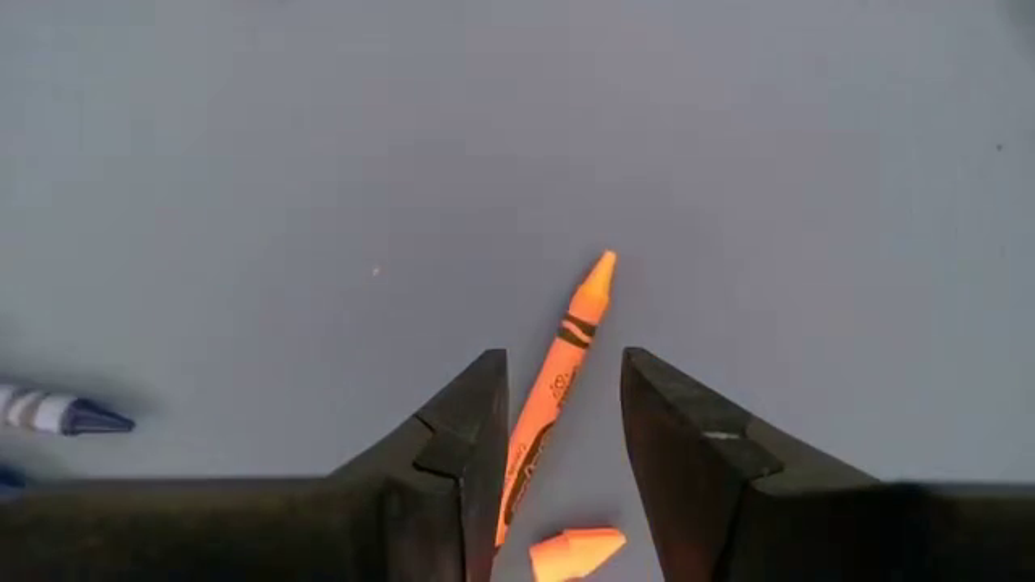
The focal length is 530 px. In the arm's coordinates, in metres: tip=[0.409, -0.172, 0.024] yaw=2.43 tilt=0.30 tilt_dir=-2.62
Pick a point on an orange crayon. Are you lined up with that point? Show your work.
Orange crayon: pixel (557, 385)
Spot straight below the gripper: (549, 355)
Error right in the image ≈ 0.002 m
Error up in the image ≈ -0.008 m
Image right, in the arm's axes = (cos(yaw), sin(yaw)) = (cos(2.43), sin(2.43)) = (-0.757, 0.653)
Image up, in the arm's axes = (-sin(yaw), cos(yaw)) = (-0.653, -0.757)
Move = error right * image right + error up * image up = 0.002 * (-0.757, 0.653) + (-0.008) * (-0.653, -0.757) = (0.004, 0.007) m
Goal = tip + move = (0.409, -0.172) + (0.004, 0.007) = (0.413, -0.165) m
Length of the move = sqrt(0.004^2 + 0.007^2) = 0.008 m
Lined up (within 0.02 m)? 0.008 < 0.02, so yes
